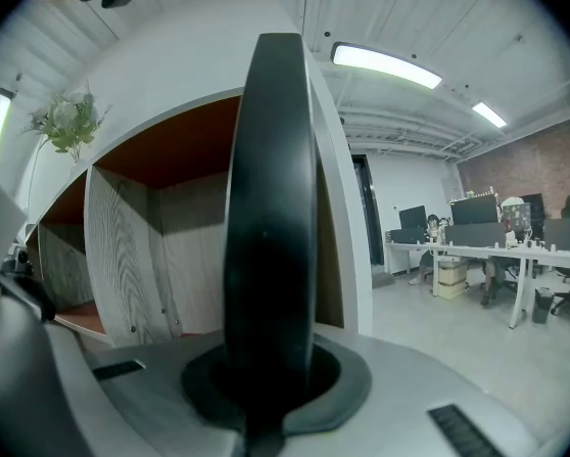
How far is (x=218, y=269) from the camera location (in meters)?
0.225

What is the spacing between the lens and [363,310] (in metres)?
0.220

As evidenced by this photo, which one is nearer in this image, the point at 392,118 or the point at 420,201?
the point at 392,118

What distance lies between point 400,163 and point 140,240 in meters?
4.374

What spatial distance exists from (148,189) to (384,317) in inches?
96.46

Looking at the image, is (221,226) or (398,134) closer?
(221,226)

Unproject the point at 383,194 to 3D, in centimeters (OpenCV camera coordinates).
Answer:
(210.2, -74.0, 298.5)

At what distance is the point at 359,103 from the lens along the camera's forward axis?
178.1cm

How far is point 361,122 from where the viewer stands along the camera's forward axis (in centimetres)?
199.7

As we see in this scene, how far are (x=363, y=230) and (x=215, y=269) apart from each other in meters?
0.242

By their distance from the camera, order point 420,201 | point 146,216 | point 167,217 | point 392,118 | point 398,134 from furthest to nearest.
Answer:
1. point 420,201
2. point 398,134
3. point 392,118
4. point 167,217
5. point 146,216

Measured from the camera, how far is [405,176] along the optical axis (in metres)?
3.004

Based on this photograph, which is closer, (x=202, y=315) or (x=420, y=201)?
(x=202, y=315)

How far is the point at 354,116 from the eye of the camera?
1942 millimetres

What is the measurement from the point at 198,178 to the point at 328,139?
8.55 inches

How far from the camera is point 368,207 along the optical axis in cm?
311.1

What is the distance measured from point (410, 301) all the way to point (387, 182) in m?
2.420

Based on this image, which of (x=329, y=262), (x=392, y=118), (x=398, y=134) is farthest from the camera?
(x=398, y=134)

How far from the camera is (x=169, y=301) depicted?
203 millimetres

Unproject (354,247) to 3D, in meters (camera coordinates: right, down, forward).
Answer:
(0.108, 0.029, 0.226)

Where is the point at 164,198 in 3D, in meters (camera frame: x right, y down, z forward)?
(-0.209, -0.055, 0.227)

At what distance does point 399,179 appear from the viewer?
300.1cm

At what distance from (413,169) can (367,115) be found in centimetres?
211.3
